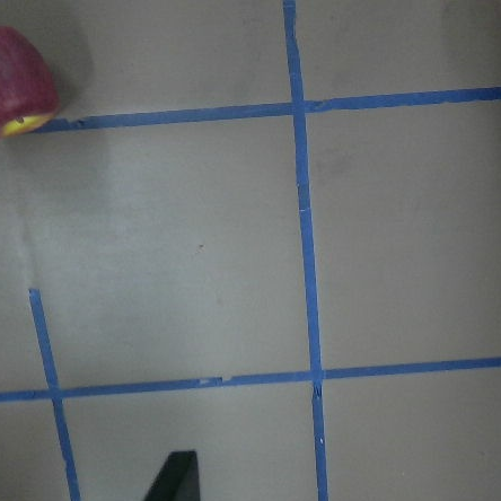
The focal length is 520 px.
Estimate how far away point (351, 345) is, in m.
0.487
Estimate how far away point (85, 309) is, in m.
0.472
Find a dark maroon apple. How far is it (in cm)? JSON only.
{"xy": [3, 89], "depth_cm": 36.2}
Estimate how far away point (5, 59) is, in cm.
36.1
